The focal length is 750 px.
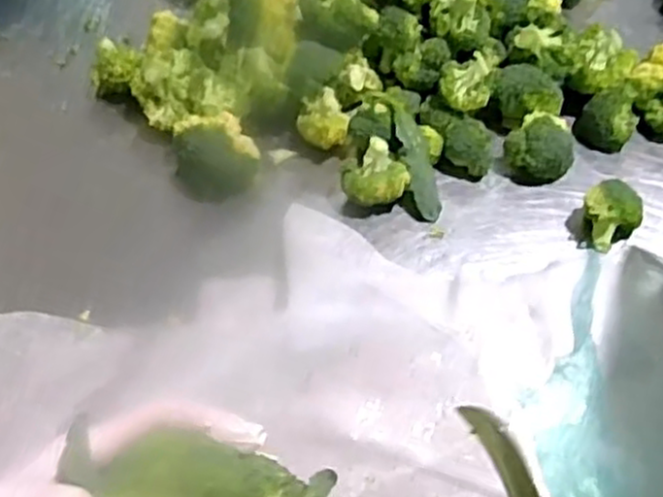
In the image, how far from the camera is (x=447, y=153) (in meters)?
0.654

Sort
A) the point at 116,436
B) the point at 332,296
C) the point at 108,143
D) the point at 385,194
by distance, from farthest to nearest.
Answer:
1. the point at 108,143
2. the point at 385,194
3. the point at 332,296
4. the point at 116,436

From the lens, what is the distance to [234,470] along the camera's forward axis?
341 mm

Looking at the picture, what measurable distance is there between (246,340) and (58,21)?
0.406m

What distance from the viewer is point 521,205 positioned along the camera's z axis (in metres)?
0.646

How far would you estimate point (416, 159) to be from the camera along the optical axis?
0.631 m

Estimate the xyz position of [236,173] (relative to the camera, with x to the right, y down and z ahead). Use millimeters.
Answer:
(-79, -63, 629)

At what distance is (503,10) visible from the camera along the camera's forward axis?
67.3 centimetres

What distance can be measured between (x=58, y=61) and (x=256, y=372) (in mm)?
389

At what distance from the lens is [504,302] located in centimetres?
59.5

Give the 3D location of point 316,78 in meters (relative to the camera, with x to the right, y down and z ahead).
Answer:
(-0.012, -0.146, 0.647)

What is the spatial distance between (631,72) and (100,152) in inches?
19.00

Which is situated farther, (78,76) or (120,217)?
(78,76)

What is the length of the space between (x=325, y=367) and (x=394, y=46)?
0.311 metres

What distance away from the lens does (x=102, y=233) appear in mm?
640

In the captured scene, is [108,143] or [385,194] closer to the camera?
[385,194]

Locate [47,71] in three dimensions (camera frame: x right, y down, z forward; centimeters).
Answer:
(-26.9, -16.8, 72.2)

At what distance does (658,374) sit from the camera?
556 millimetres

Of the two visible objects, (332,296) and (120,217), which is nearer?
(332,296)

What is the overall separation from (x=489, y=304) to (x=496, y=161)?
157 mm

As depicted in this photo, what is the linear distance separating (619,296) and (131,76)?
458mm

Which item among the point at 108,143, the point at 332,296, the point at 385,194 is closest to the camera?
the point at 332,296

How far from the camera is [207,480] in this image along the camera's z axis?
0.334m
